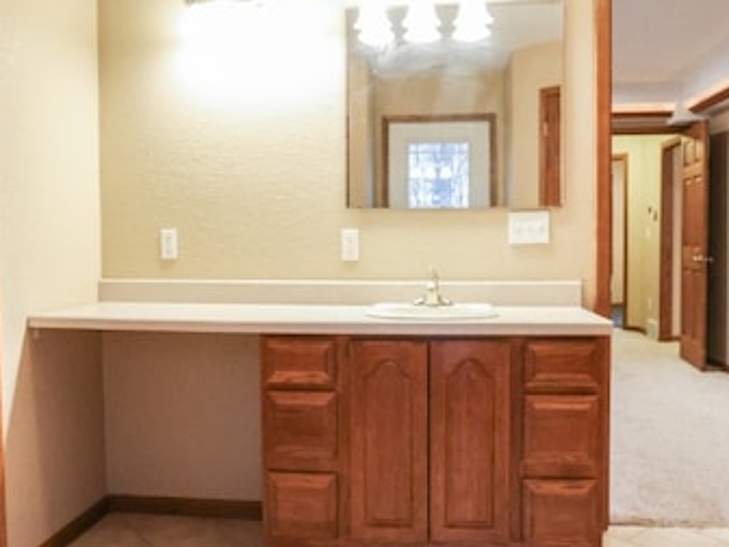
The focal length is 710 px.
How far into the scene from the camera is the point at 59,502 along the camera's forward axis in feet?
7.99

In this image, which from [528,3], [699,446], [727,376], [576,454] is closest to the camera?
[576,454]

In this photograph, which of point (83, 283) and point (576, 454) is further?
point (83, 283)

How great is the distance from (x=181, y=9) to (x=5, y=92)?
2.64 ft

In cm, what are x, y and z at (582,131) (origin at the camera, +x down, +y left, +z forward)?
(-50, -77, 252)

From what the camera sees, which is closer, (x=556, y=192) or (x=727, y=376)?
(x=556, y=192)

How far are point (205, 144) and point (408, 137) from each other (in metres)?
0.77

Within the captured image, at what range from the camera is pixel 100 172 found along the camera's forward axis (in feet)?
8.91

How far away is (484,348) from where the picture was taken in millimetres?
2093

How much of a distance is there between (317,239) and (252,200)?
29 centimetres

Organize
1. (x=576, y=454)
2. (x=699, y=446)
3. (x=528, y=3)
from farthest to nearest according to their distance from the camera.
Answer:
(x=699, y=446), (x=528, y=3), (x=576, y=454)

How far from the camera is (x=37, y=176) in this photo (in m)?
2.30

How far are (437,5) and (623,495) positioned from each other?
210 centimetres

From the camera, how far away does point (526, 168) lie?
254 cm

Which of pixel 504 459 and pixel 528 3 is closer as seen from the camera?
pixel 504 459

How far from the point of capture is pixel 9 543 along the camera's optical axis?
2.13 m

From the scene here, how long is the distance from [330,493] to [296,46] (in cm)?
159

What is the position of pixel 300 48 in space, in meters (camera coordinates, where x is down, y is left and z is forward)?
(-0.82, 0.24, 2.63)

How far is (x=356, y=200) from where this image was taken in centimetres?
261

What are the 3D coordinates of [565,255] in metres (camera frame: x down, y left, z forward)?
(-0.06, -0.72, 2.54)

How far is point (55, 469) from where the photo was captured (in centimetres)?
242

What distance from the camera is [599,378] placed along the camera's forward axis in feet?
6.85

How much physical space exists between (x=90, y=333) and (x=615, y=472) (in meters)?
2.37
